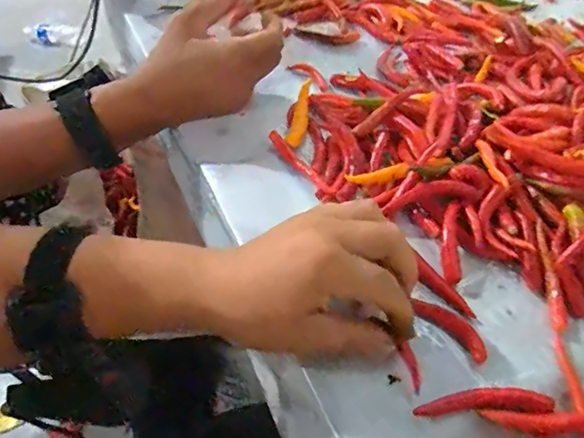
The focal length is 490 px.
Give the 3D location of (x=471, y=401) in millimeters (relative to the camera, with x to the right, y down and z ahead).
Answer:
(95, 96, 259)

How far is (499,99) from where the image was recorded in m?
0.390

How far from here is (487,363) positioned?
280 millimetres

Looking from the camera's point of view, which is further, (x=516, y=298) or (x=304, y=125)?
(x=304, y=125)

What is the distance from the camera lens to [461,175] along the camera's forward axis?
339 mm

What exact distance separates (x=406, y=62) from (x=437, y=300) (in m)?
0.266

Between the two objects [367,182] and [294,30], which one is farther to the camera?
[294,30]

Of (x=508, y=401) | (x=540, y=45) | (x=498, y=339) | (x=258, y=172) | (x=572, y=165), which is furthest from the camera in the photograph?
(x=540, y=45)

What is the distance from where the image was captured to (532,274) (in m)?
0.312

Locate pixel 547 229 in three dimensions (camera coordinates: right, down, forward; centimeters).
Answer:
(16.8, 0.7, 32.3)

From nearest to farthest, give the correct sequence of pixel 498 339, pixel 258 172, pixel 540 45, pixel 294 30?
pixel 498 339
pixel 258 172
pixel 540 45
pixel 294 30

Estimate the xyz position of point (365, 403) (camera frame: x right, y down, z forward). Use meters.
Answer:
(0.040, 0.101, 0.268)

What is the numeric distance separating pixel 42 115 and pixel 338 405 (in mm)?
305

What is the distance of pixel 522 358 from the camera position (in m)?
0.282

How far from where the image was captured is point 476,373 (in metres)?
0.276

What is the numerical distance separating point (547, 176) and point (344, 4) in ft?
0.984

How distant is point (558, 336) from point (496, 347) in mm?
39

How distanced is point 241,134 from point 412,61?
0.611ft

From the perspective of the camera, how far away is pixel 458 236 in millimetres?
328

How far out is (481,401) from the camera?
0.258 m

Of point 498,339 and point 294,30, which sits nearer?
point 498,339

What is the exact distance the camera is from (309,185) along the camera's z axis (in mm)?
372

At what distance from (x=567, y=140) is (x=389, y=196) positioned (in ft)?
0.416
